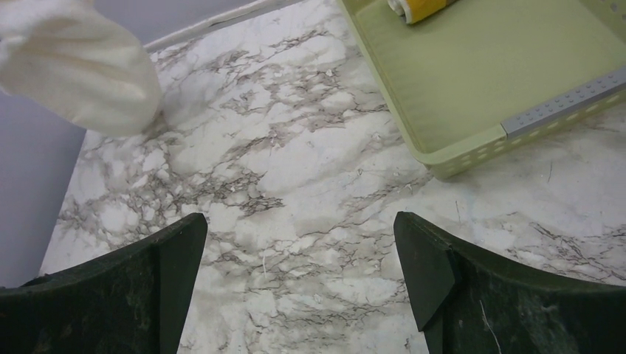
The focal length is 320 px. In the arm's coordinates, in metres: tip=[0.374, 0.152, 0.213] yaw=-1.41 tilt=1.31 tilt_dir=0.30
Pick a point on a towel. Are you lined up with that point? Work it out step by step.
Towel: pixel (77, 66)
Where the gripper would land if lowered vertically: (402, 267)
Gap right in the picture ≈ -0.343 m
Gap up in the picture ≈ 0.252 m
Picture right, in the arm's axes = (cos(yaw), sin(yaw)) = (cos(-1.41), sin(-1.41)) = (0.160, -0.987)
Picture up, in the arm's axes = (-sin(yaw), cos(yaw)) = (0.987, 0.160)
Move = gap right × picture right + gap up × picture up = -0.343 × (0.160, -0.987) + 0.252 × (0.987, 0.160) = (0.194, 0.379) m
New position = tip + move = (0.374, 0.152) + (0.194, 0.379) = (0.568, 0.531) m
Length of the move = √(0.194² + 0.379²) = 0.426 m
Lined up (within 0.02 m)? 0.426 ≥ 0.02, so no
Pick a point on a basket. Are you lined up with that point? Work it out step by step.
Basket: pixel (503, 69)
Where the gripper would land if lowered vertically: (402, 267)
Gap right in the picture ≈ 0.125 m
Gap up in the picture ≈ 0.182 m
Picture right, in the arm's axes = (cos(yaw), sin(yaw)) = (cos(-1.41), sin(-1.41)) = (0.160, -0.987)
Picture up, in the arm's axes = (-sin(yaw), cos(yaw)) = (0.987, 0.160)
Move = gap right × picture right + gap up × picture up = 0.125 × (0.160, -0.987) + 0.182 × (0.987, 0.160) = (0.200, -0.094) m
New position = tip + move = (0.374, 0.152) + (0.200, -0.094) = (0.574, 0.058) m
Length of the move = √(0.200² + (-0.094)²) = 0.221 m
Lined up (within 0.02 m)? 0.221 ≥ 0.02, so no
